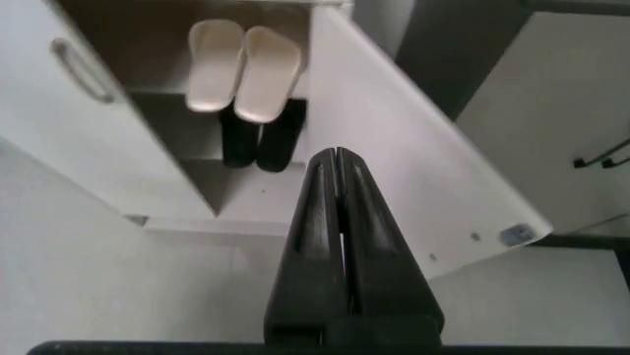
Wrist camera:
What distance is the point at (92, 257) from the camera at, in inches? Use a full sentence. -> The distance from the camera to the point at (92, 257) comes out to 37.5 inches.
How far is the point at (33, 321) from where the picture was taken, in inches? Use a full sentence. -> The camera is separated from the point at (33, 321) by 35.3 inches.
what is distance of the point at (68, 245) to the camera
Answer in inches. Use a full sentence. -> From where the picture was taken, the point at (68, 245) is about 38.2 inches away.
